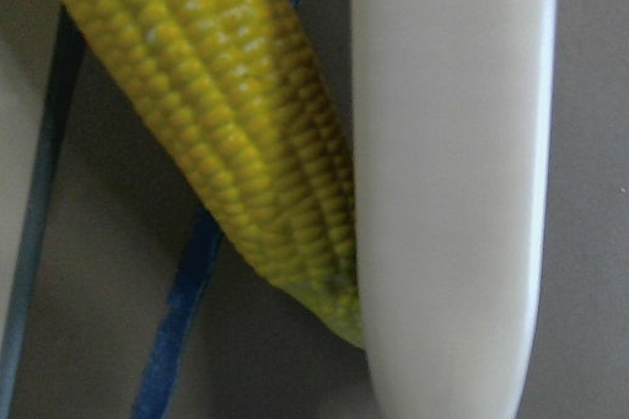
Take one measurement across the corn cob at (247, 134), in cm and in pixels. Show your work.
True size ~ 4.1 cm
Edges: (188, 177), (321, 82)
Size in the image = sqrt((321 - 188)**2 + (177 - 82)**2) = 163 px
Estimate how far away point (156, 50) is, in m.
0.129
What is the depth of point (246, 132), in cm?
13.5
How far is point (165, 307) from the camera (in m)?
0.175
